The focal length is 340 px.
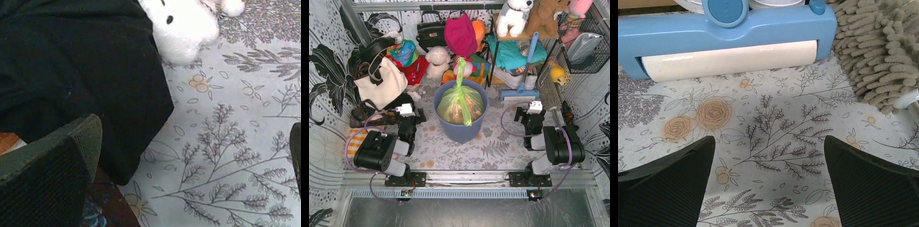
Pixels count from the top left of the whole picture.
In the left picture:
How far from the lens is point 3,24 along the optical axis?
0.636 feet

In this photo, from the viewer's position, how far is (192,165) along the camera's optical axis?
0.748ft

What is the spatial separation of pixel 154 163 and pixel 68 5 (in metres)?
0.11

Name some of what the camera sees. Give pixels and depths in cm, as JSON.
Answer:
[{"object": "small white plush toy", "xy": [177, 24], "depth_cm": 24.2}]

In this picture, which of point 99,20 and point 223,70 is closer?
point 99,20

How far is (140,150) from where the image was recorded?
21.1cm

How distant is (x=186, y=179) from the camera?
0.733 feet

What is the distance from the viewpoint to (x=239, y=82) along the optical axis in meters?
0.26

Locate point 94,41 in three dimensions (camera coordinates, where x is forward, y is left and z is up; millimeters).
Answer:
(194, 31, 41)

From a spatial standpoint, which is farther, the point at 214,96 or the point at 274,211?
the point at 214,96

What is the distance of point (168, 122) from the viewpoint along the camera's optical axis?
24.5 centimetres

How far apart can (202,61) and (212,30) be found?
29 millimetres

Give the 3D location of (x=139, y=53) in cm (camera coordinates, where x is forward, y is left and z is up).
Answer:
(20.3, 0.6, 3.6)

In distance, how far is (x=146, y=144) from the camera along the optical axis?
0.707 ft

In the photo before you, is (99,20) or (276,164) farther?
(276,164)

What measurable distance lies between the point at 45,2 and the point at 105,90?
6.5 cm

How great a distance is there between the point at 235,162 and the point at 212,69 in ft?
0.26

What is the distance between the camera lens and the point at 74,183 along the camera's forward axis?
0.422 feet
